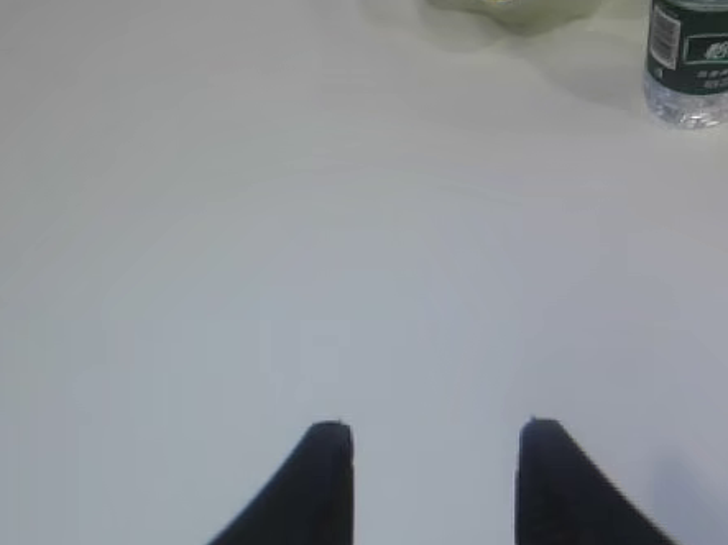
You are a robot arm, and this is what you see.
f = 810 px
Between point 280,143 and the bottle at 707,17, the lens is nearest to the bottle at 707,17.
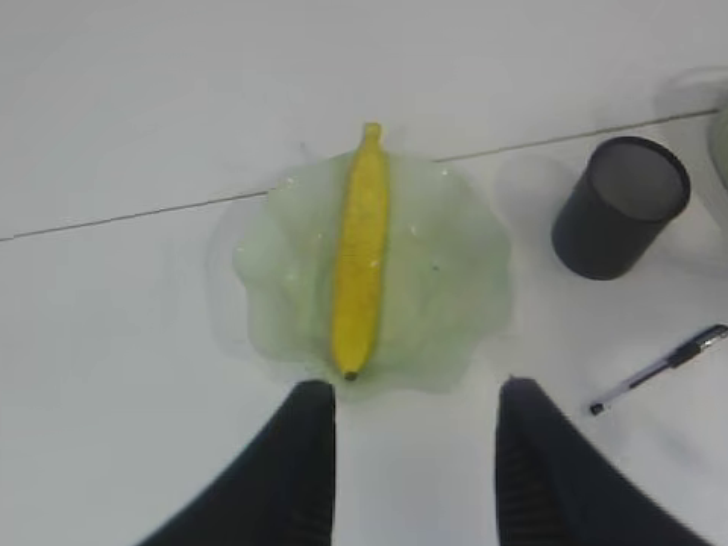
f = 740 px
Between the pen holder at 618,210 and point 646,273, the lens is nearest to the pen holder at 618,210.
